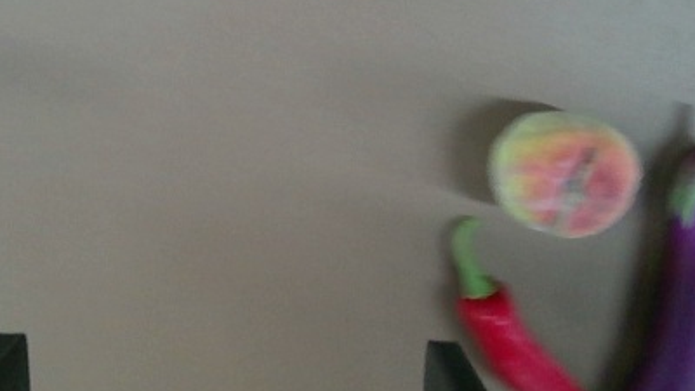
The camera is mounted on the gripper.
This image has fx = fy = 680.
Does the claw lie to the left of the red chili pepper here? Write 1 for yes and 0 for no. 1
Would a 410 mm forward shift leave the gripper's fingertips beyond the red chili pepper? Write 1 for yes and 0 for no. 1
